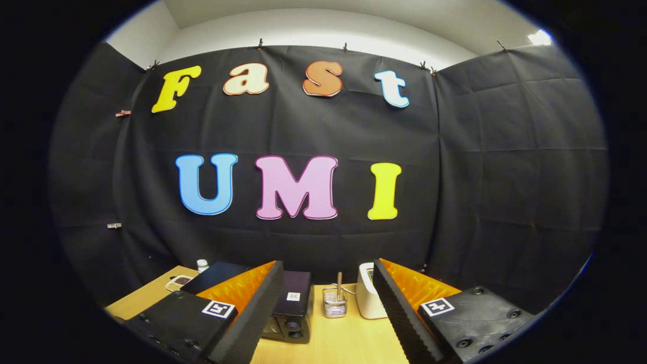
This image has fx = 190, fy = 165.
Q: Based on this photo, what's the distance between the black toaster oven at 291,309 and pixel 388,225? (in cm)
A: Straight line: 67.3 centimetres.
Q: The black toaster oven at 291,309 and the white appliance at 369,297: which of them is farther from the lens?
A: The white appliance lies farther out.
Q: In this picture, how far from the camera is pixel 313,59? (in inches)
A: 33.9 inches or so.
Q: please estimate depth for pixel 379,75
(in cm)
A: About 90.2 centimetres.
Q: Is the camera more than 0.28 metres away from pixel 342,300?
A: Yes.
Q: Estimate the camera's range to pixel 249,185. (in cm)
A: Maybe 81.8 centimetres.
